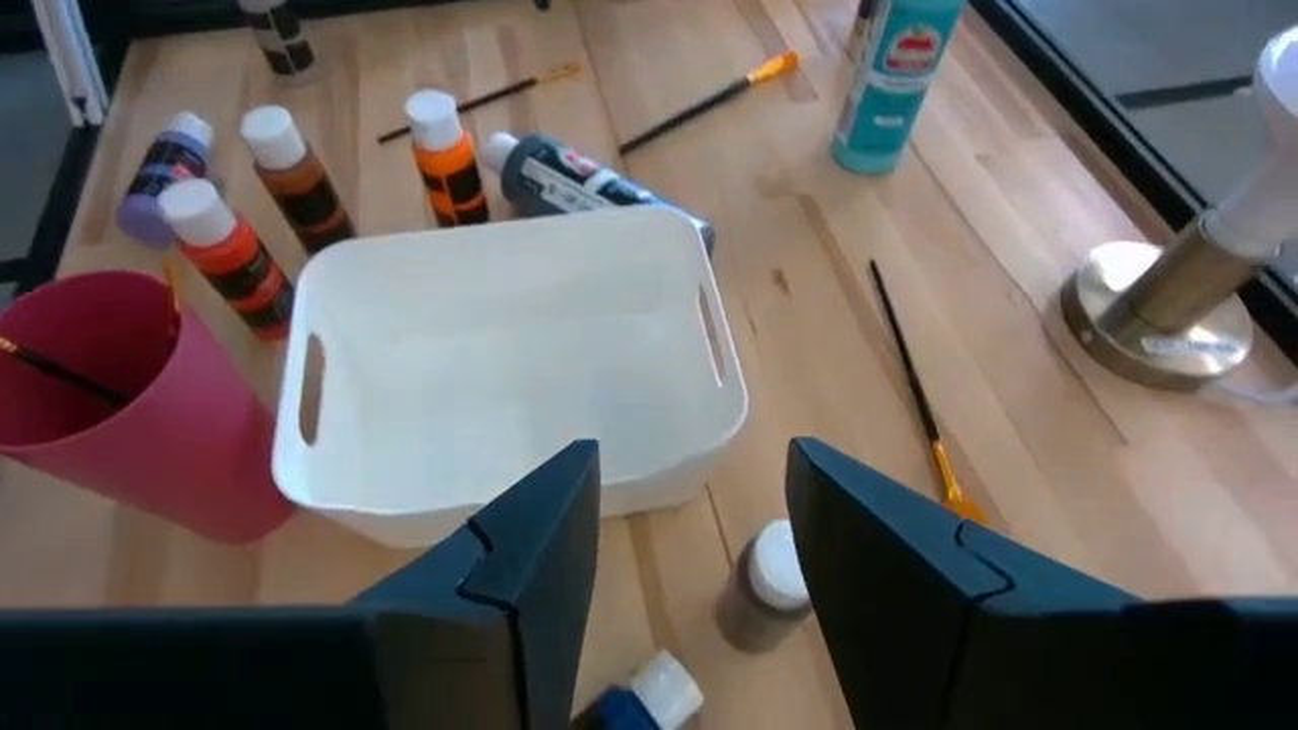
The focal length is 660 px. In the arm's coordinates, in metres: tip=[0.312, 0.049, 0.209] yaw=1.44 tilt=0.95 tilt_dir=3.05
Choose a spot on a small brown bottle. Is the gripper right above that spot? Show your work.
Small brown bottle: pixel (767, 578)
Where the gripper would land: (695, 676)
Error right in the picture ≈ 0.023 m
Error up in the picture ≈ 0.017 m
Picture right, in the arm's axes = (cos(yaw), sin(yaw)) = (cos(1.44), sin(1.44)) = (0.130, 0.991)
Picture up, in the arm's axes = (-sin(yaw), cos(yaw)) = (-0.991, 0.130)
Move = error right × picture right + error up × picture up = 0.023 × (0.130, 0.991) + 0.017 × (-0.991, 0.130) = (-0.014, 0.025) m
Goal = tip + move = (0.312, 0.049) + (-0.014, 0.025) = (0.298, 0.074) m
Length of the move = √((-0.014)² + 0.025²) = 0.029 m
Lined up (within 0.02 m)? 0.029 ≥ 0.02, so no
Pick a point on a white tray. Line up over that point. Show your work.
White tray: pixel (508, 366)
Where the gripper would land: (695, 676)
Error right in the picture ≈ -0.101 m
Error up in the picture ≈ 0.161 m
Picture right, in the arm's axes = (cos(yaw), sin(yaw)) = (cos(1.44), sin(1.44)) = (0.130, 0.991)
Picture up, in the arm's axes = (-sin(yaw), cos(yaw)) = (-0.991, 0.130)
Move = error right × picture right + error up × picture up = -0.101 × (0.130, 0.991) + 0.161 × (-0.991, 0.130) = (-0.173, -0.079) m
Goal = tip + move = (0.312, 0.049) + (-0.173, -0.079) = (0.139, -0.030) m
Length of the move = √((-0.173)² + (-0.079)²) = 0.190 m
Already lined up (within 0.02 m)? 0.190 ≥ 0.02, so no
